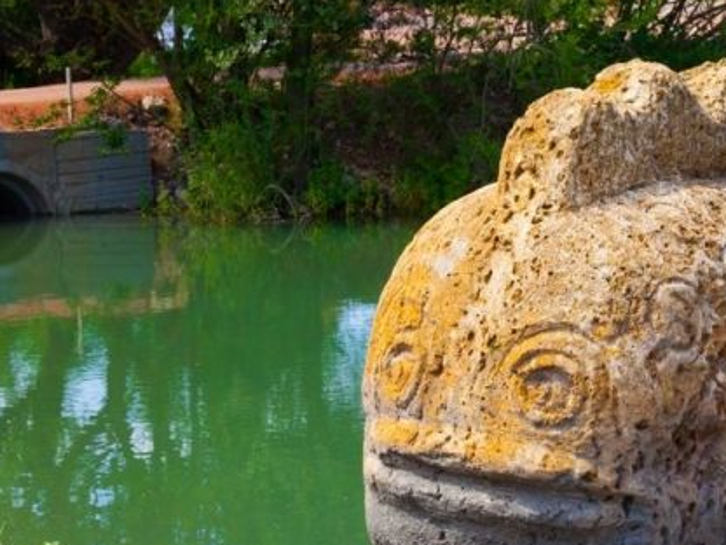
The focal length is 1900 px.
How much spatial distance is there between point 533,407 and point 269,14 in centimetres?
1878

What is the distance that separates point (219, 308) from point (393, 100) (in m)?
7.86

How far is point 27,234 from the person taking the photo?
25587 mm

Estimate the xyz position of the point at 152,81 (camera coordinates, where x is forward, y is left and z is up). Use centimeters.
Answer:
(2955, 326, 296)

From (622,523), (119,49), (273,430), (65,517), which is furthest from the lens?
(119,49)

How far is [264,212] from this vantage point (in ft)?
84.4

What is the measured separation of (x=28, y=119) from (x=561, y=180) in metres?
21.9

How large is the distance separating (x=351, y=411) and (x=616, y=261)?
7.31 meters

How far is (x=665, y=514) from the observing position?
5978 mm

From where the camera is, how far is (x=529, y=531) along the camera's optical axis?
19.8 ft

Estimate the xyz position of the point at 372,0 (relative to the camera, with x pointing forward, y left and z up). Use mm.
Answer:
(24738, -125, 3523)

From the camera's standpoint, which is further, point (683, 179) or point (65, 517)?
point (65, 517)

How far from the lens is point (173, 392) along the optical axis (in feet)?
47.3

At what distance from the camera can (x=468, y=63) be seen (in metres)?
25.0

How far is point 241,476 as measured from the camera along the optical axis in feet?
37.7

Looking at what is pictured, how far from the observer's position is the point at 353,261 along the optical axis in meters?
21.8

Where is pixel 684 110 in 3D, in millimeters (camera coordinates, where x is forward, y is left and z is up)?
(6517, -1103, 553)

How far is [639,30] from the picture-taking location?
1029 inches

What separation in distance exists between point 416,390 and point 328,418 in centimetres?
682

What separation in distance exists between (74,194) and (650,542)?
2177cm

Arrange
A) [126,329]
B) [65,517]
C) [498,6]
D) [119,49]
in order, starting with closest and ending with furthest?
1. [65,517]
2. [126,329]
3. [498,6]
4. [119,49]

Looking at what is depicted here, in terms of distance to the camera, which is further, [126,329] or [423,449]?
[126,329]

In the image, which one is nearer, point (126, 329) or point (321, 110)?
point (126, 329)
